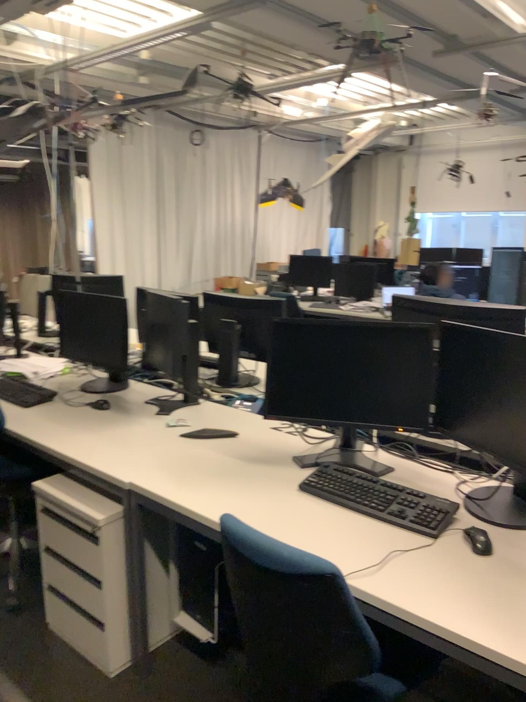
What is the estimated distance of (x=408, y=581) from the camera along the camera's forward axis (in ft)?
4.45

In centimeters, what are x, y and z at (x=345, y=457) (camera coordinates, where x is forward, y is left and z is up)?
(208, -30, -41)

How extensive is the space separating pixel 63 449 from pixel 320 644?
4.21ft

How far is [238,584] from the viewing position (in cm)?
137

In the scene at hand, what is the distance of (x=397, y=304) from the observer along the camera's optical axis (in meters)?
2.66

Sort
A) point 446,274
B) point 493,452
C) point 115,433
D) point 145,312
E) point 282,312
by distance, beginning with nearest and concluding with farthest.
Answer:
point 493,452, point 282,312, point 115,433, point 145,312, point 446,274

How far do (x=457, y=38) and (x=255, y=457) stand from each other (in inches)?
133

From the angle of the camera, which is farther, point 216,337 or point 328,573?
point 216,337

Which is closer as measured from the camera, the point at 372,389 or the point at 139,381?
the point at 372,389

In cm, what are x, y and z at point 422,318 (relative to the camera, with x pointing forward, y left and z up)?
(246, -67, 11)

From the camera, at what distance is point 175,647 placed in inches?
87.3

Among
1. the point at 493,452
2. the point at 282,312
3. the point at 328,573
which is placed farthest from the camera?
the point at 282,312

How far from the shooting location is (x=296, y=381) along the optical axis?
203cm

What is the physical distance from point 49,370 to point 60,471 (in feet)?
3.07

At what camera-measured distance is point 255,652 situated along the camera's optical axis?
138 centimetres

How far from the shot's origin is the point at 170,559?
82.6 inches

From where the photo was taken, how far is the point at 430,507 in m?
1.65

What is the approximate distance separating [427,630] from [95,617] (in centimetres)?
131

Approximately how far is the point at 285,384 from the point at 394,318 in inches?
32.3

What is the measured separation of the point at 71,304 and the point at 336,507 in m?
1.95

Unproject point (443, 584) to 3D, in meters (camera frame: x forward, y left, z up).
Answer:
(1.35, -0.42, -0.55)

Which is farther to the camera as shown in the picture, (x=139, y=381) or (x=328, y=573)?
(x=139, y=381)

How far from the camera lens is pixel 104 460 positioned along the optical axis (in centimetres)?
208
